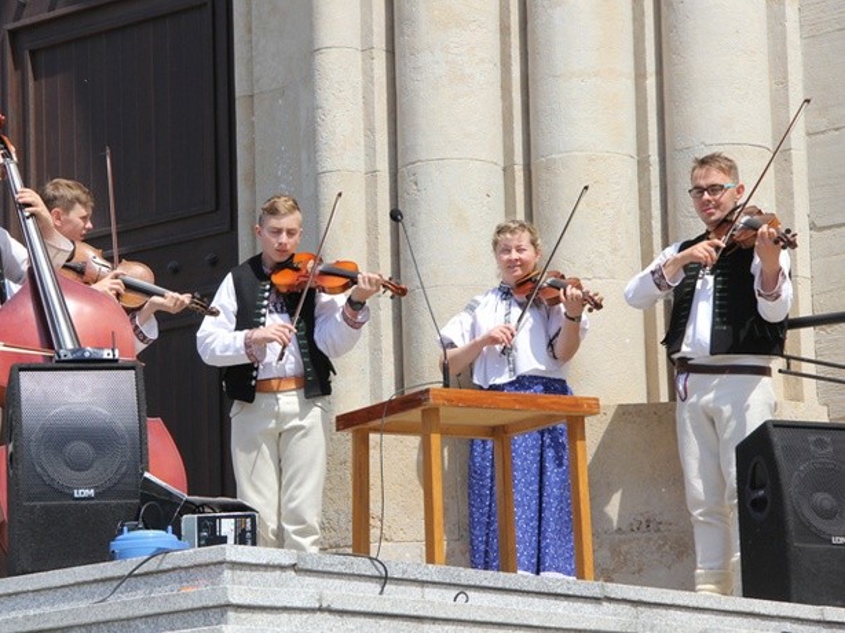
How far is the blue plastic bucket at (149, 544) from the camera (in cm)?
878.0
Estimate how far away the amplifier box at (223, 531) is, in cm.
899.5
